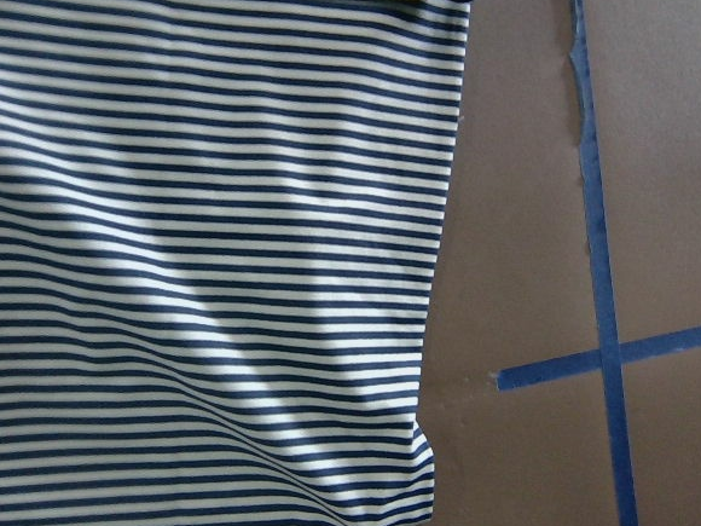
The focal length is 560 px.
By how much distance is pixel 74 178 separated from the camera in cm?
22.4

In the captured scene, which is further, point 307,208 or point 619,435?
point 619,435

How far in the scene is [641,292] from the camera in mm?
278

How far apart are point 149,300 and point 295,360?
6.5 cm

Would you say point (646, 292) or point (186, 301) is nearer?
point (186, 301)

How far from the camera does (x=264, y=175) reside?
236 millimetres

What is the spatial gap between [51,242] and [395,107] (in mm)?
154

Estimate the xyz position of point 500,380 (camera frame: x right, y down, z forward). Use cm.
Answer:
(7.0, 5.5, 26.1)

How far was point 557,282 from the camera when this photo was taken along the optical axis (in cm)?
26.5

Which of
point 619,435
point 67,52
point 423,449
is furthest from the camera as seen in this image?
point 619,435

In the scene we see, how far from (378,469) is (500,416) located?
0.203 feet

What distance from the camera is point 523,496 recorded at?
262 millimetres

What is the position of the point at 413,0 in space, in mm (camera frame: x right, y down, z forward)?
(28, -116, 247)

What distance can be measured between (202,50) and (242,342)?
0.406ft

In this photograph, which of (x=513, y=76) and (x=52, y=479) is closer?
(x=52, y=479)

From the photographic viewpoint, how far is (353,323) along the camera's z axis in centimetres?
24.6

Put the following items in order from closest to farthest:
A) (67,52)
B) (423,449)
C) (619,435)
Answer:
(67,52)
(423,449)
(619,435)

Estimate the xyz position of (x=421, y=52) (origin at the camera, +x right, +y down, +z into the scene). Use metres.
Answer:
(0.032, -0.095, 0.251)

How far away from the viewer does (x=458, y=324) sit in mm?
256

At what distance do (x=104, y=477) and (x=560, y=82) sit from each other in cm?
26.7

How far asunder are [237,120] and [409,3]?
93mm

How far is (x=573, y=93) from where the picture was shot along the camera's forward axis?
0.869 feet

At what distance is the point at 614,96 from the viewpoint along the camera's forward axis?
0.27 metres
